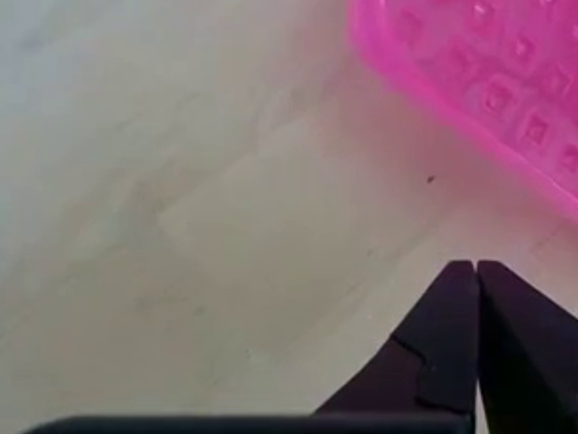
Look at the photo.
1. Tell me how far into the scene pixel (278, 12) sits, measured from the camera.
16.3 cm.
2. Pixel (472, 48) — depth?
16.9 cm.
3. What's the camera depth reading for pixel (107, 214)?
15.7 cm.
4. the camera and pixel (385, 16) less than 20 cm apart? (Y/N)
Y.
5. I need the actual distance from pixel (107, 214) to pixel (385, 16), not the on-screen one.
8.6 cm.
